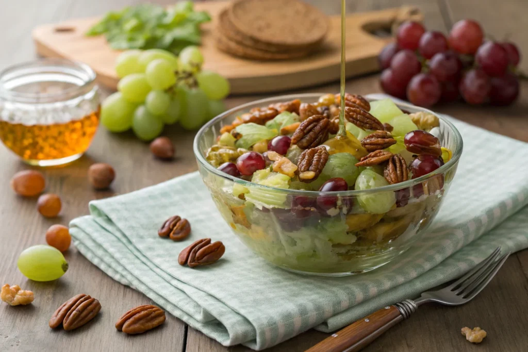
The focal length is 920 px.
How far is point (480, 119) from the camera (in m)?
0.707
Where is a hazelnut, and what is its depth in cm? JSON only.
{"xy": [28, 183], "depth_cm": 60.5}
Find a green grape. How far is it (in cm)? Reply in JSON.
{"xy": [42, 263], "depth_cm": 50.5}
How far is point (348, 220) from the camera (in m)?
0.457
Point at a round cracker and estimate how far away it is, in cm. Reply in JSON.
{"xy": [253, 51], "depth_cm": 79.5}
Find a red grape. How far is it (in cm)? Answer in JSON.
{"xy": [424, 90], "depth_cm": 71.4}
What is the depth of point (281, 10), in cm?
84.8
